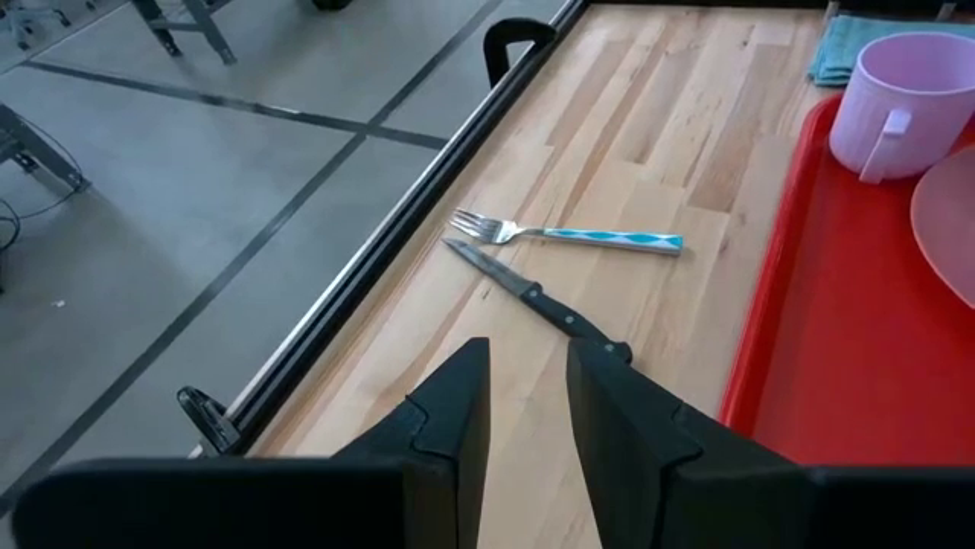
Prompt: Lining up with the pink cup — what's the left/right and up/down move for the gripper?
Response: right by 29.4 centimetres; up by 5.7 centimetres

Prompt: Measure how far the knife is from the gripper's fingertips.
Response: ~28.8 centimetres

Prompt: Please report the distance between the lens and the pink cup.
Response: ~35.7 centimetres

